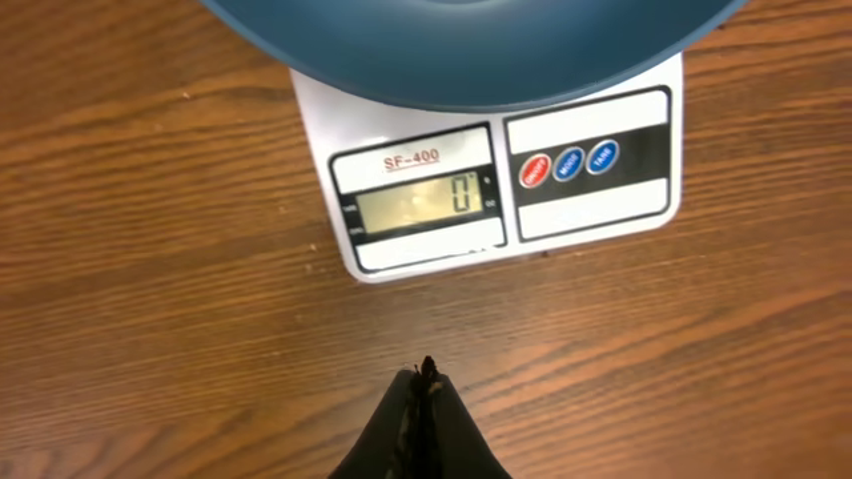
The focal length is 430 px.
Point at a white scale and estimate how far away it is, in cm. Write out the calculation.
Location: (459, 188)
Edges: (319, 178), (681, 161)
Size in the image = √((681 - 319)² + (178 - 161)²) = 362 px
True size ≈ 15.4 cm
Distance = focal length × true size / size in the image = 430 × 15.4 / 362 = 18.3 cm
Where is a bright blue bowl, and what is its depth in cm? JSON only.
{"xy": [450, 55], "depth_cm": 13.6}
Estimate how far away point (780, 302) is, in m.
0.219
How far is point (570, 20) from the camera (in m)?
0.137
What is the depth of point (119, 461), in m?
0.242
